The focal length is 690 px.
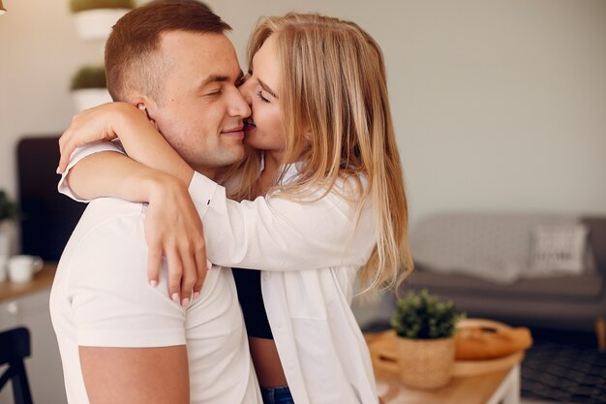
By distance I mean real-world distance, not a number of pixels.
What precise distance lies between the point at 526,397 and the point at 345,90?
9.72 feet

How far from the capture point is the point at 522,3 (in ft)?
18.6

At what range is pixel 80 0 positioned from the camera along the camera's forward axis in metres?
3.27

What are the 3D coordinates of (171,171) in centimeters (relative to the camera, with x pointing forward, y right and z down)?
(116, -22, -5)

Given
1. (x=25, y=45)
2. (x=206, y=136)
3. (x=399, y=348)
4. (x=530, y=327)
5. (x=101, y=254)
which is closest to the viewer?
(x=101, y=254)

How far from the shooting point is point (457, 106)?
595 cm

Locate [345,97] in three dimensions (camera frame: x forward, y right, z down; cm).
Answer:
(146, 9, -22)

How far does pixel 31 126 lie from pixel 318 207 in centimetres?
293

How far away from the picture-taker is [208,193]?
1.18 meters

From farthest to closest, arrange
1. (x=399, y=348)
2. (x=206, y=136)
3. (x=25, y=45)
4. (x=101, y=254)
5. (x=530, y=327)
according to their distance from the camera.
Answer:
(x=530, y=327), (x=25, y=45), (x=399, y=348), (x=206, y=136), (x=101, y=254)

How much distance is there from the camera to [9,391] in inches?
120

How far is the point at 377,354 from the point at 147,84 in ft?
5.26

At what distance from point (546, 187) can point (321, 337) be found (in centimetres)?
475

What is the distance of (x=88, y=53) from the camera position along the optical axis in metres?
4.04

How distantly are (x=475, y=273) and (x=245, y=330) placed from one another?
13.5 feet

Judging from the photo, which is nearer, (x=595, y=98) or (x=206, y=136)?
(x=206, y=136)

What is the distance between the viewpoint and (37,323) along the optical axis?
3092 millimetres

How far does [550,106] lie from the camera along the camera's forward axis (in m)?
5.66

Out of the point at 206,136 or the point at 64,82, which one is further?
the point at 64,82

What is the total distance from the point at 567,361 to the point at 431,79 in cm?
267

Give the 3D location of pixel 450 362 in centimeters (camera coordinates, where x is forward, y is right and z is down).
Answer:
(230, 49, 53)

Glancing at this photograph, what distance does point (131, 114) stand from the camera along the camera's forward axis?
119 centimetres

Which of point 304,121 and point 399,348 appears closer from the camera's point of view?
point 304,121
